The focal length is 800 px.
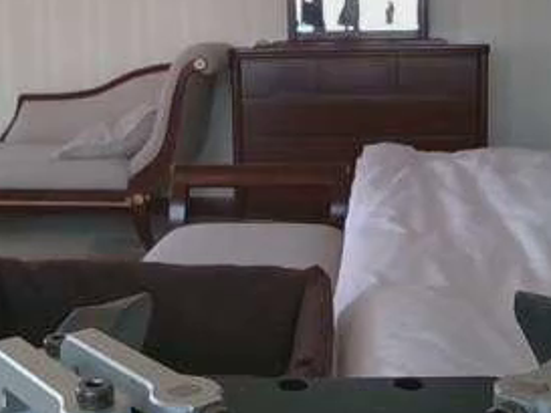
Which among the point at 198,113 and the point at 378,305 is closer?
the point at 378,305

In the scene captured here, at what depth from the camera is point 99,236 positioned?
3.478m

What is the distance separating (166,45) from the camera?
152.86 inches

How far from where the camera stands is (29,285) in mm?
942

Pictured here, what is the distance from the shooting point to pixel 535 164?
1.768 m

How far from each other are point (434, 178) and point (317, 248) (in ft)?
1.047

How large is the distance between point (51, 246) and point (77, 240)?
124mm

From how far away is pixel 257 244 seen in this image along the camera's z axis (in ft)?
6.045

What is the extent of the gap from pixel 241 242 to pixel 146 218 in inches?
60.01

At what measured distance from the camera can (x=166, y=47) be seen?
3.884m

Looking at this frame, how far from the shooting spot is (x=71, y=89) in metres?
3.958

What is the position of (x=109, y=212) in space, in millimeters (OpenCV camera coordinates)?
(-768, 23, 3729)

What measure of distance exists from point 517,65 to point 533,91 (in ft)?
0.495

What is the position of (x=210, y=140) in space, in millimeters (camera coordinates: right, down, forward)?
(-304, -316, 3738)

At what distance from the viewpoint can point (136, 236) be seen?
348.1 cm

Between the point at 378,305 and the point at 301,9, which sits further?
the point at 301,9

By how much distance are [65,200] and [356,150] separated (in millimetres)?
1245

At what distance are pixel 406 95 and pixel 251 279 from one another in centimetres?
261.0

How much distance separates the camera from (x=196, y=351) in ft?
3.084

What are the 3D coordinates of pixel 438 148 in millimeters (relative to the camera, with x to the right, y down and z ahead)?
(707, -256, 3435)
